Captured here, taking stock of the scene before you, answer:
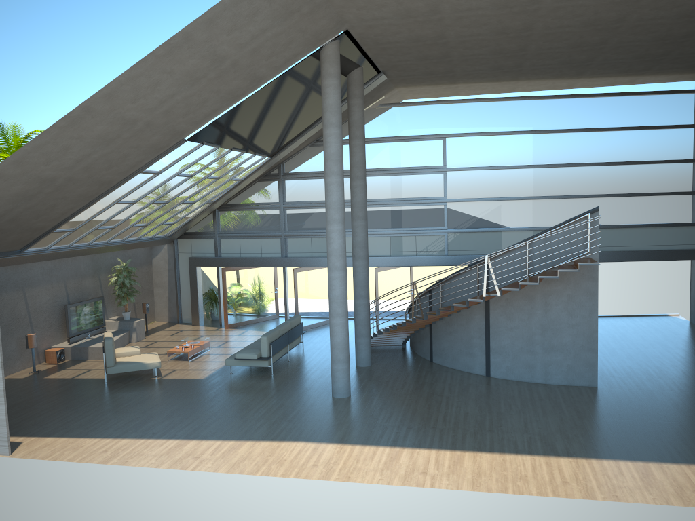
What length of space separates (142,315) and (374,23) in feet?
43.5

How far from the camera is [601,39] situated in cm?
1267

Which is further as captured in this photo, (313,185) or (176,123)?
(313,185)

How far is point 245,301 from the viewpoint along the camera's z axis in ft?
64.8

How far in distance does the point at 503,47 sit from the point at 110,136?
834 centimetres

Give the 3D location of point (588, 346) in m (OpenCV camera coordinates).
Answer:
(4.86, 1.73, 12.12)

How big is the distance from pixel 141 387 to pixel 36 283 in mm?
4656

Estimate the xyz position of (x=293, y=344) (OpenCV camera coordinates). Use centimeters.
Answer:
(-139, 218, 1553)

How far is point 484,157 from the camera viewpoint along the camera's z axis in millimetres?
17254

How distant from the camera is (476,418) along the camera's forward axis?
10588 millimetres

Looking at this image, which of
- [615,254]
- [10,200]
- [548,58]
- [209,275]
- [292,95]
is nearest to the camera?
[10,200]

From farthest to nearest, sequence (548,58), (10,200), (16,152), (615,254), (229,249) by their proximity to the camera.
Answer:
(229,249)
(615,254)
(548,58)
(10,200)
(16,152)

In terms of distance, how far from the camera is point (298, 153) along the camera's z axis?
18295 mm

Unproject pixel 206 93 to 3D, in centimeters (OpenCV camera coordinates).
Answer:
(-250, -295, 1067)

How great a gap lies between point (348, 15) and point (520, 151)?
832 centimetres

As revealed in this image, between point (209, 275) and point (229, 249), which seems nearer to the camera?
point (229, 249)

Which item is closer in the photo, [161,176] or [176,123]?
[176,123]

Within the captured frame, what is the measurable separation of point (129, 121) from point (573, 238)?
859 cm

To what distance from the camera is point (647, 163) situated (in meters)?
17.0

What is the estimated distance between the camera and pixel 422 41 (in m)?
12.4

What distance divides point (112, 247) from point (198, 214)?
2949mm

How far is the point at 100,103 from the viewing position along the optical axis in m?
8.96

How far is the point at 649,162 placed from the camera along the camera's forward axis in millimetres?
16953
